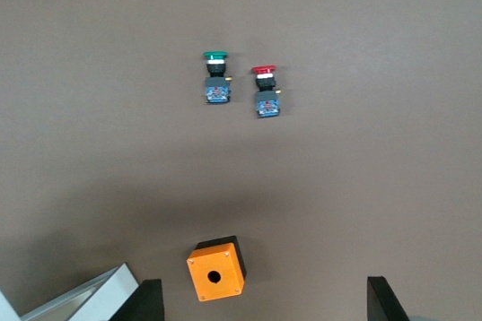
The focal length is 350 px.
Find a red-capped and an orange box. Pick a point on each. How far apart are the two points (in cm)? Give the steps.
Red-capped: at (259, 70), depth ≈ 53.1 cm
Orange box: at (215, 263), depth ≈ 55.7 cm
Difference in the image plane ≈ 31.2 cm
Depth difference = 55.7 − 53.1 = 2.6 cm
Distance = √(difference in the image plane² + depth difference²) = √(31.2² + 2.6²) = 31.3 cm
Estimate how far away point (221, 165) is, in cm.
59.0
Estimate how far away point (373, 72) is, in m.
0.553
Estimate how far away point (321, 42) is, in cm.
54.7
